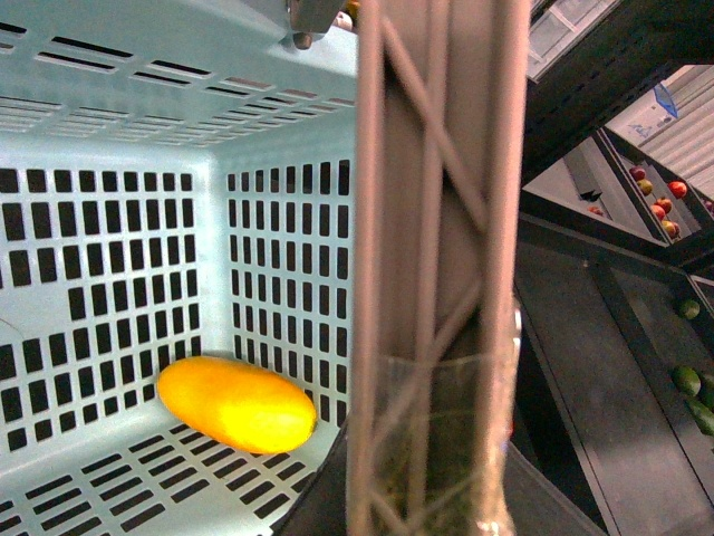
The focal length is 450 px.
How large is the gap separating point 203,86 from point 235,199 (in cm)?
15.9

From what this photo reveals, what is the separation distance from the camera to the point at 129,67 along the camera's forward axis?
15.9 cm

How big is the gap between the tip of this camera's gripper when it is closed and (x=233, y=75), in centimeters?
13.6

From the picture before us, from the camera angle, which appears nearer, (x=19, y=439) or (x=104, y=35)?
(x=104, y=35)

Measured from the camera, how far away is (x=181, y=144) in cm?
31.6

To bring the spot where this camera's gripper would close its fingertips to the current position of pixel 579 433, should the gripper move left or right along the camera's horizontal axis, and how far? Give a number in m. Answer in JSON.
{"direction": "right", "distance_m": 0.369}

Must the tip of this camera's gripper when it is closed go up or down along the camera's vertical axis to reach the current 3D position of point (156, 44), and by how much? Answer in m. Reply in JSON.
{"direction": "up", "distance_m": 0.093}

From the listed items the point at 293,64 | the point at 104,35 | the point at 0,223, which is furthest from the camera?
the point at 0,223

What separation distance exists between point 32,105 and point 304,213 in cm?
15.4

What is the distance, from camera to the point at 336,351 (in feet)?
0.993

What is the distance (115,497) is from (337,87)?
10.53 inches

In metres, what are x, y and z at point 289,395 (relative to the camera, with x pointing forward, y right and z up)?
(0.312, -0.047, -0.086)

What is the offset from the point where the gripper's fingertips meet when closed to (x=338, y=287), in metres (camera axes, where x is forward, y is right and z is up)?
(0.190, -0.022, 0.009)

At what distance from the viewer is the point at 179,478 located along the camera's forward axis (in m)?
0.284

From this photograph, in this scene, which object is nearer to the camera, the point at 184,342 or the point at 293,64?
the point at 293,64

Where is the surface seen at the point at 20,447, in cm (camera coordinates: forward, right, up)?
(27.9, -21.3, -11.0)

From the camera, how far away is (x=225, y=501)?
0.269 metres

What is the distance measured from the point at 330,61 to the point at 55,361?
0.258m

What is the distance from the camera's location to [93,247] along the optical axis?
0.959 feet

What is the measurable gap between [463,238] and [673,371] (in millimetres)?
1322

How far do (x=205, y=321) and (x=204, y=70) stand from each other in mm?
237

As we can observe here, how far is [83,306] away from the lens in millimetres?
294

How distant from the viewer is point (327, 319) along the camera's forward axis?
30.4 centimetres

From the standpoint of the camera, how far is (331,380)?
309 millimetres

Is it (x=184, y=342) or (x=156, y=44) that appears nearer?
(x=156, y=44)

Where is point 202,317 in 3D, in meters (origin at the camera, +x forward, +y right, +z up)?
(0.362, -0.126, -0.036)

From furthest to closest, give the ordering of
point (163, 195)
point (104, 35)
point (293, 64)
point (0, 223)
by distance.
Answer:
point (163, 195) → point (0, 223) → point (293, 64) → point (104, 35)
